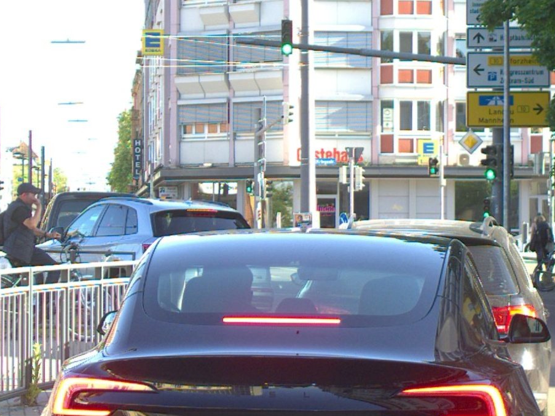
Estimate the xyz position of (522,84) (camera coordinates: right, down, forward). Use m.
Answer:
(5.69, -2.86, 49.22)

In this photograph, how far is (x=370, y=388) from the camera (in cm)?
689

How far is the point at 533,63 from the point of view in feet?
161

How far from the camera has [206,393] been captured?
6889mm

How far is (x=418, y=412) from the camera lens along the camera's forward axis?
6789mm

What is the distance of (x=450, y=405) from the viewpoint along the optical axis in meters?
6.96

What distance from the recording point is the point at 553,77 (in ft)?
161

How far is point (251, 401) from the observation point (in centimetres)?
686

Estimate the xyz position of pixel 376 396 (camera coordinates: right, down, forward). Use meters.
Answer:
(0.32, 0.61, 6.82)

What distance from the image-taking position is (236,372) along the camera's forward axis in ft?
22.5

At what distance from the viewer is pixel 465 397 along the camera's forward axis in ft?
22.6

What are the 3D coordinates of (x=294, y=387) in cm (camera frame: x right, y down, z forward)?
(6, 58, 684)
